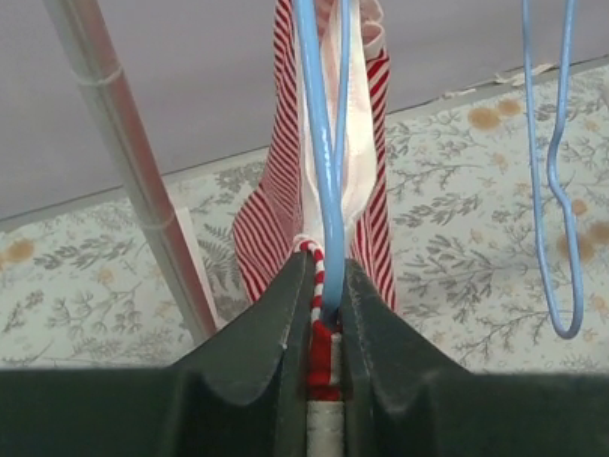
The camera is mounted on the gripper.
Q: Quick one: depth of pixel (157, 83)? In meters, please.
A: Somewhere near 0.620 m.
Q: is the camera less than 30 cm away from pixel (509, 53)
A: No
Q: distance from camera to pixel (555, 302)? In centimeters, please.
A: Somewhere near 59.6 cm.
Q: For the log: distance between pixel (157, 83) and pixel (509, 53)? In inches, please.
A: Around 17.9 in.
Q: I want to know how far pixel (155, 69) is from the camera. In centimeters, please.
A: I'd estimate 60.4 cm.
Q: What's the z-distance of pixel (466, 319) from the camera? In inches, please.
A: Maybe 23.7 in.
